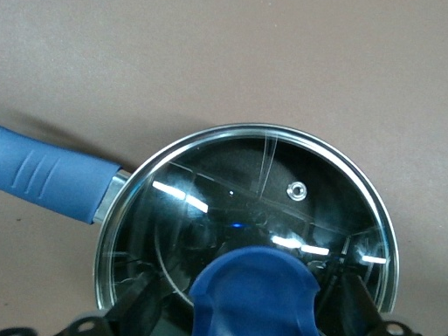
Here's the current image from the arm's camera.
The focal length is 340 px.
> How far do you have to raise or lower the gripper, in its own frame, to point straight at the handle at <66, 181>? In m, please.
Up 0.053 m.
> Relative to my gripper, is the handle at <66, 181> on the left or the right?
Left.
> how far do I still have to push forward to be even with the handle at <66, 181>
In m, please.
0.022 m.
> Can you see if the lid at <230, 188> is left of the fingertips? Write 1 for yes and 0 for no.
1
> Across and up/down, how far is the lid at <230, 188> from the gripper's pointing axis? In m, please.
Left 0.016 m; up 0.046 m.
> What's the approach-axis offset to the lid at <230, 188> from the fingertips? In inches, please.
1.9 in.
